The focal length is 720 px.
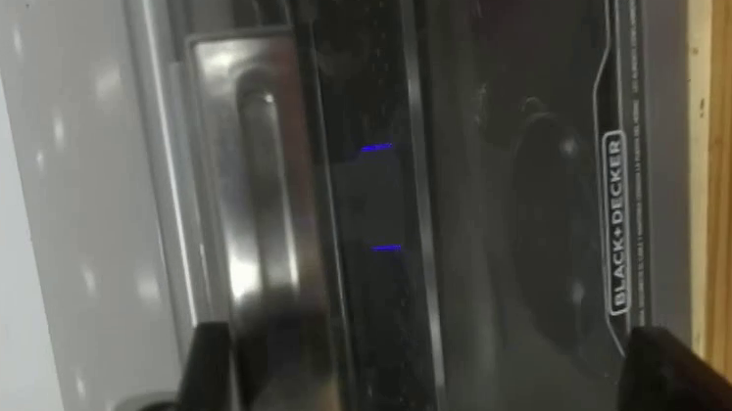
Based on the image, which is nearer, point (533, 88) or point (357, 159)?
point (533, 88)

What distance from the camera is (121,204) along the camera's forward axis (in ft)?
0.723

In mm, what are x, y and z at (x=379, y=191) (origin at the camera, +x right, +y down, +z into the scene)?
(7, -7, 369)

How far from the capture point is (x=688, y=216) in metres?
0.259

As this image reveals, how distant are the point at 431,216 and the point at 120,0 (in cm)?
19.4

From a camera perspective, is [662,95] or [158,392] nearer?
[158,392]

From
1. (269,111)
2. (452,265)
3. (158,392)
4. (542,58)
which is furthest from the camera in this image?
(452,265)

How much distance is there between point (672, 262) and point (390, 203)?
0.142 meters

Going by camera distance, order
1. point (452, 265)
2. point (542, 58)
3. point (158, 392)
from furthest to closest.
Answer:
1. point (452, 265)
2. point (542, 58)
3. point (158, 392)

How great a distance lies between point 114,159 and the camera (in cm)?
21.8

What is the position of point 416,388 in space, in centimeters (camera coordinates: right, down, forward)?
(2.6, 9.3, 36.3)

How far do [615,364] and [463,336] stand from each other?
92mm

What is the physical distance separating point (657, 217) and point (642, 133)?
1.14 inches

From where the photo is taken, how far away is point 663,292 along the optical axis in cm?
25.8

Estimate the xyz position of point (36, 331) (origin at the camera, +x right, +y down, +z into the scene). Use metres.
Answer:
(-0.296, 0.113, 0.618)

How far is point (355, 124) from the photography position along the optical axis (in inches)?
14.84

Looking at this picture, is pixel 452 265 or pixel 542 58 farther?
pixel 452 265

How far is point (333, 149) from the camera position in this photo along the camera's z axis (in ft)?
1.304

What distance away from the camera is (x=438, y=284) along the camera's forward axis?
35.2 cm

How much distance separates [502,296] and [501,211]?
42mm

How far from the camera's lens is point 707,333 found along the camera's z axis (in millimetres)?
269

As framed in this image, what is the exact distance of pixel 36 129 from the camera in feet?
0.960

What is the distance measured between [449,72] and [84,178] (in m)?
0.167
